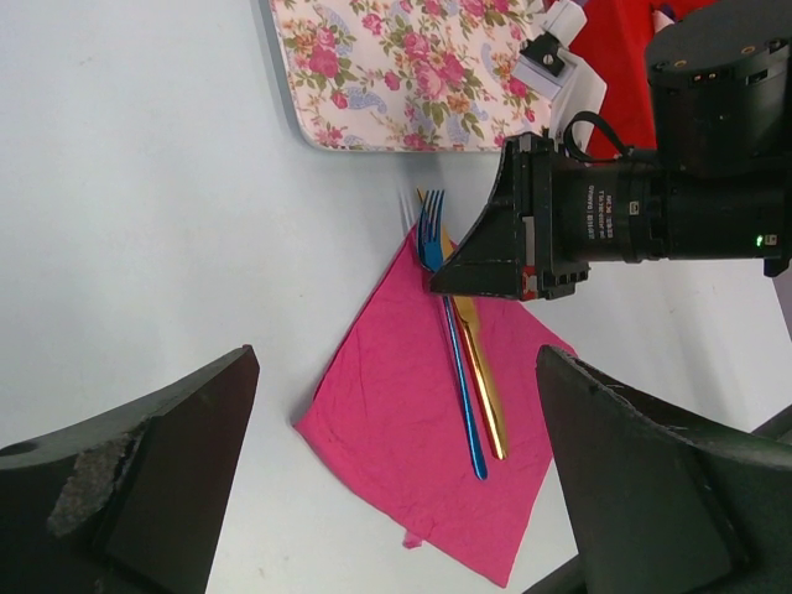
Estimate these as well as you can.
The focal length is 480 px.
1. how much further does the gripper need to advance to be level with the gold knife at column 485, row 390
10.0 cm
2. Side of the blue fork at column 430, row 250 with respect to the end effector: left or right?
right
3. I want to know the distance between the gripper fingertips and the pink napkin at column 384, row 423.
18.6 cm
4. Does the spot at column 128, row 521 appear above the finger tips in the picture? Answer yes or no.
no
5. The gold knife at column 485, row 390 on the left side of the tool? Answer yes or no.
no
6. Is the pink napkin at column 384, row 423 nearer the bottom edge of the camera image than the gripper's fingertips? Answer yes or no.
yes
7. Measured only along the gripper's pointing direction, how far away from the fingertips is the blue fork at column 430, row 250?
17.9 cm
